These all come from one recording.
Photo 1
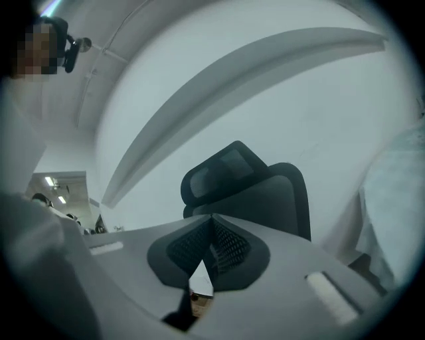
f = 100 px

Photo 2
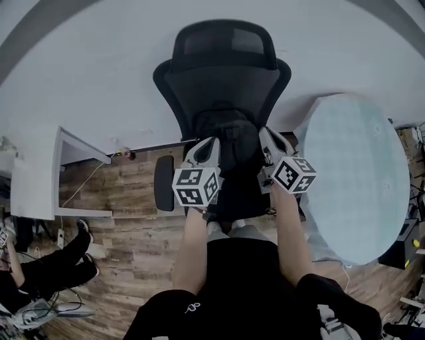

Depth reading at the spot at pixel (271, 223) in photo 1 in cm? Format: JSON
{"result_cm": 31}
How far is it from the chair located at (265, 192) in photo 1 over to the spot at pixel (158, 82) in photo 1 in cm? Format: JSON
{"result_cm": 72}
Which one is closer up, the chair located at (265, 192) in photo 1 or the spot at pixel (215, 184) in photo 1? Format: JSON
{"result": "chair located at (265, 192) in photo 1"}
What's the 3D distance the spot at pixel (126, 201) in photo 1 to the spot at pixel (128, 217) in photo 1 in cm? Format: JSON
{"result_cm": 22}
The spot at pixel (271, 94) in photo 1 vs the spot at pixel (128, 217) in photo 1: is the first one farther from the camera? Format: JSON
{"result": false}
